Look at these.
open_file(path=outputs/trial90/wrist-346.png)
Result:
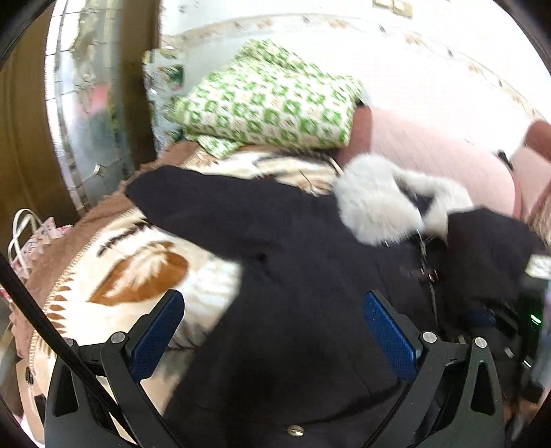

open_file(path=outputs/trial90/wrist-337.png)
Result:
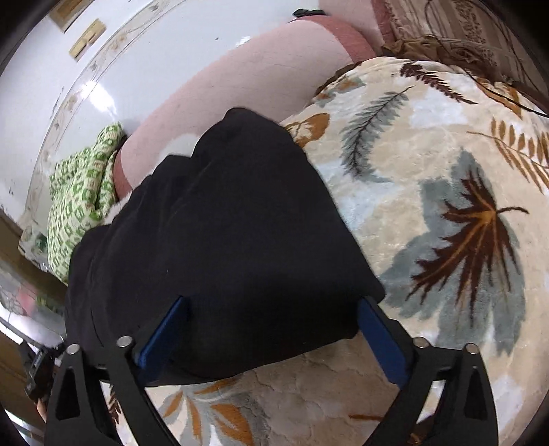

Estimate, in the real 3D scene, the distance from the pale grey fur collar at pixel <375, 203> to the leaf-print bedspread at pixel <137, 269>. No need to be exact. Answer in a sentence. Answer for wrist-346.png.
The distance from the pale grey fur collar at pixel <375, 203> to the leaf-print bedspread at pixel <137, 269> is 368 millimetres.
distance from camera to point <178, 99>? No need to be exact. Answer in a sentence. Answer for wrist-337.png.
From where the picture was taken, point <178, 99> is about 399 millimetres away.
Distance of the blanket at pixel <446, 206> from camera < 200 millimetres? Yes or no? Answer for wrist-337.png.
Yes.
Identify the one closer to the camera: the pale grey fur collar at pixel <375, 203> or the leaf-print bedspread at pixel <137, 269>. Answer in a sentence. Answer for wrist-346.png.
Between the pale grey fur collar at pixel <375, 203> and the leaf-print bedspread at pixel <137, 269>, the one that comes first in depth is the leaf-print bedspread.
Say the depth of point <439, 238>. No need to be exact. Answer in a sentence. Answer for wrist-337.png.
The estimated depth of point <439, 238> from the camera is 116 millimetres.
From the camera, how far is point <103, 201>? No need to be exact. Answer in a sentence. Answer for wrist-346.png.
Point <103, 201> appears at a camera distance of 354 millimetres.
